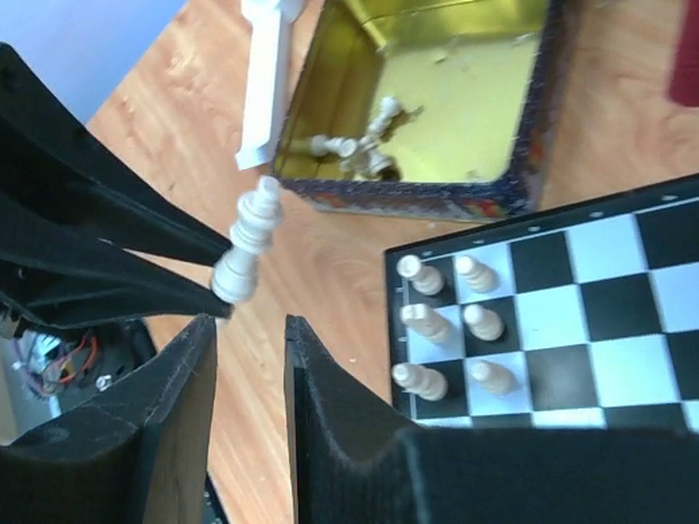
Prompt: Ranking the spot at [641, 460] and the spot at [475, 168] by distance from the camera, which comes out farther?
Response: spot at [475, 168]

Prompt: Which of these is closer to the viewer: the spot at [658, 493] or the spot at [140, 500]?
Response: spot at [658, 493]

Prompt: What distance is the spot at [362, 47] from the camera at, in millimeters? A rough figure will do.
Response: 469

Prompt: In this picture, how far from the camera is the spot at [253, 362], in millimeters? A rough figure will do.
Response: 427

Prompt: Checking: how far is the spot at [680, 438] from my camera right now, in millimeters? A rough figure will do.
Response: 36

